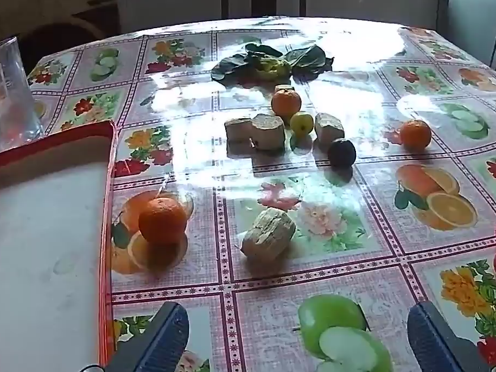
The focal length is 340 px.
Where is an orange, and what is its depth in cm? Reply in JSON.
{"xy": [161, 220], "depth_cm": 21.7}
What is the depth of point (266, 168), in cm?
30.4
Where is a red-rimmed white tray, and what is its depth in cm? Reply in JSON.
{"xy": [46, 319], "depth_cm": 17.6}
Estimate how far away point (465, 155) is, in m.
0.340
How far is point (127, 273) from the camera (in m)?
0.213
